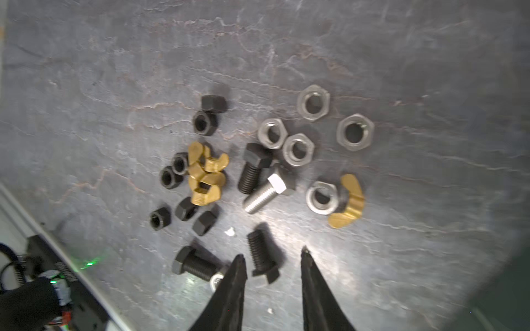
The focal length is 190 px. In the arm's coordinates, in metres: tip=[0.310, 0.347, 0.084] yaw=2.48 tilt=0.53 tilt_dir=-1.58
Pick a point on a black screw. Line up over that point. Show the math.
Black screw: at (190, 263)
Spot straight below the gripper: (303, 219)
Gap right in the picture ~ -0.112 m
Gap up in the picture ~ -0.053 m
Picture right, in the arm's axes = (cos(yaw), sin(yaw)) = (cos(2.48), sin(2.48)) = (-0.789, 0.614)
Picture up, in the arm's axes = (-sin(yaw), cos(yaw)) = (-0.614, -0.789)
Move = gap right * picture right + gap up * picture up = -0.112 * (-0.789, 0.614) + (-0.053) * (-0.614, -0.789) = (0.121, -0.027) m
Goal = tip + move = (0.310, 0.347) + (0.121, -0.027) = (0.431, 0.320) m
Length of the move = sqrt(0.121**2 + (-0.027)**2) = 0.124 m
Lined up already (within 0.02 m)? 0.124 >= 0.02, so no
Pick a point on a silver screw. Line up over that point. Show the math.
Silver screw: at (280, 184)
Spot straight below the gripper: (303, 219)
Gap right in the picture ~ -0.013 m
Gap up in the picture ~ 0.032 m
Picture right, in the arm's axes = (cos(yaw), sin(yaw)) = (cos(2.48), sin(2.48)) = (-0.789, 0.614)
Picture up, in the arm's axes = (-sin(yaw), cos(yaw)) = (-0.614, -0.789)
Move = gap right * picture right + gap up * picture up = -0.013 * (-0.789, 0.614) + 0.032 * (-0.614, -0.789) = (-0.009, -0.033) m
Goal = tip + move = (0.310, 0.347) + (-0.009, -0.033) = (0.301, 0.314) m
Length of the move = sqrt((-0.009)**2 + (-0.033)**2) = 0.034 m
Lined up already (within 0.02 m)? 0.034 >= 0.02, so no
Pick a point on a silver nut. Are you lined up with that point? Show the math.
Silver nut: at (365, 124)
Spot straight below the gripper: (303, 219)
Gap right in the picture ~ 0.045 m
Gap up in the picture ~ 0.073 m
Picture right, in the arm's axes = (cos(yaw), sin(yaw)) = (cos(2.48), sin(2.48)) = (-0.789, 0.614)
Picture up, in the arm's axes = (-sin(yaw), cos(yaw)) = (-0.614, -0.789)
Move = gap right * picture right + gap up * picture up = 0.045 * (-0.789, 0.614) + 0.073 * (-0.614, -0.789) = (-0.080, -0.030) m
Goal = tip + move = (0.310, 0.347) + (-0.080, -0.030) = (0.230, 0.317) m
Length of the move = sqrt((-0.080)**2 + (-0.030)**2) = 0.085 m
Lined up (within 0.02 m)? 0.085 >= 0.02, so no
